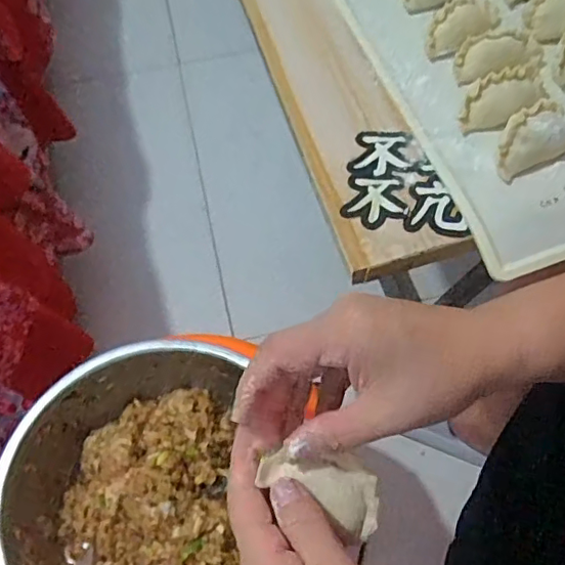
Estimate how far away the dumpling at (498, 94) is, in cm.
35.8
